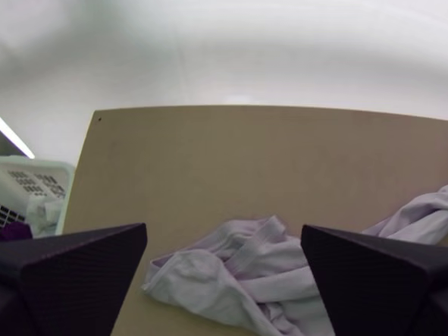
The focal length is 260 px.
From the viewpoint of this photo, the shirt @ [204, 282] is 36.9 centimeters away.
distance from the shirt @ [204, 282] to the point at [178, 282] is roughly 3.9 centimeters
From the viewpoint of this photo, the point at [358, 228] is 40.0 centimeters away.
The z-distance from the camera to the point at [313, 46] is 43.2 centimeters.
